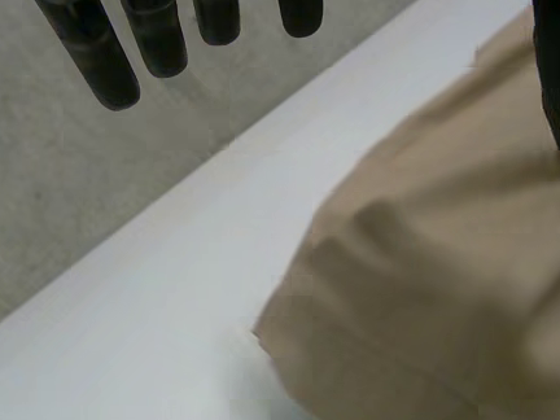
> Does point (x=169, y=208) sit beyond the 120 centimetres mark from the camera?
no
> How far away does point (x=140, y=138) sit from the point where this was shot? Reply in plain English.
I'd say 70.9 centimetres.
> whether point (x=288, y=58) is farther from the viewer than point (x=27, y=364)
yes
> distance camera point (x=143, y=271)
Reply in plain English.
55.6 centimetres from the camera.
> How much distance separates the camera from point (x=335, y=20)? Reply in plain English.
The depth is 79.8 centimetres.
